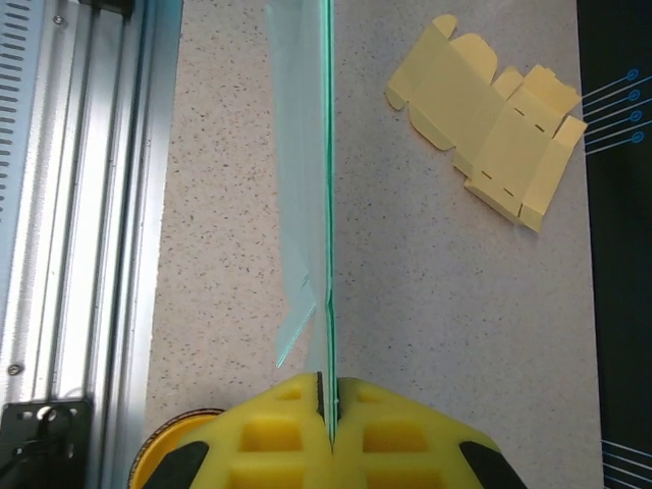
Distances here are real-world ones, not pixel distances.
Query: Can you measure pixel (614, 180) to pixel (509, 265)?
Result: The actual distance between pixel (614, 180) and pixel (509, 265) is close to 25.9 centimeters.
Query: Using depth, how far is pixel (69, 395) from pixel (517, 209)?
Result: The actual distance between pixel (69, 395) and pixel (517, 209) is close to 62.2 centimeters.
Query: Distance, pixel (629, 103) to pixel (110, 247)?
Result: The actual distance between pixel (629, 103) and pixel (110, 247) is close to 81.2 centimeters.
